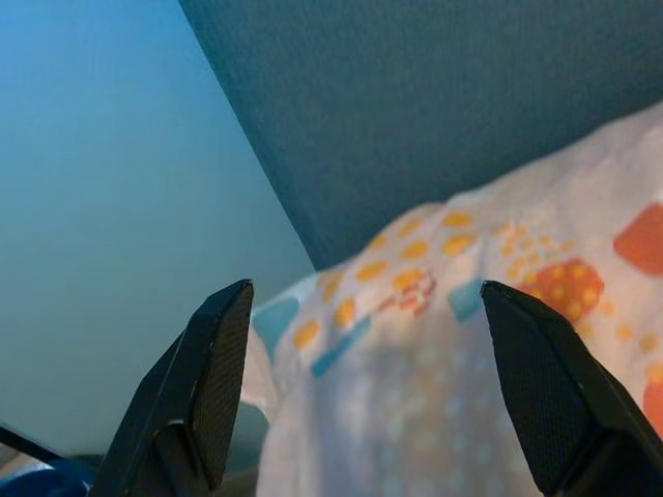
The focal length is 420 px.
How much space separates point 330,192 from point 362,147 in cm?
3.8

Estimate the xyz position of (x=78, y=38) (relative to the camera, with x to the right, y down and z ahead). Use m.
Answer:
(-0.179, -0.145, 0.298)

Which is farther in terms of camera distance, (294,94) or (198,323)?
(294,94)

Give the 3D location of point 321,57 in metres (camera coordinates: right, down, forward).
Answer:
(-0.006, -0.115, 0.259)

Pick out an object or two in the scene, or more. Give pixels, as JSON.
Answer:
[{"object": "pillow", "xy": [466, 415]}]

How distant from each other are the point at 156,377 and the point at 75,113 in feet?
1.064

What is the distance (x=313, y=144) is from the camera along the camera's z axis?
0.286 metres

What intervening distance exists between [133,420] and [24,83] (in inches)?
13.27

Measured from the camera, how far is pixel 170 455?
0.068 metres

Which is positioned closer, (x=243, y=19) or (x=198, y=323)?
(x=198, y=323)

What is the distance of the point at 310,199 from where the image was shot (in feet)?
1.004

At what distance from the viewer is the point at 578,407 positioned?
0.236 ft

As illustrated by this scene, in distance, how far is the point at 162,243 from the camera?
1.319 feet

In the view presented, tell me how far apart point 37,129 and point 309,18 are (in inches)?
9.10

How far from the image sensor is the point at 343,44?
0.257 m

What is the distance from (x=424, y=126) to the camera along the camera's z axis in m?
0.296

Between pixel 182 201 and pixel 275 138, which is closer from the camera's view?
pixel 275 138

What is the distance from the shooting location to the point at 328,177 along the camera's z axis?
0.300 metres
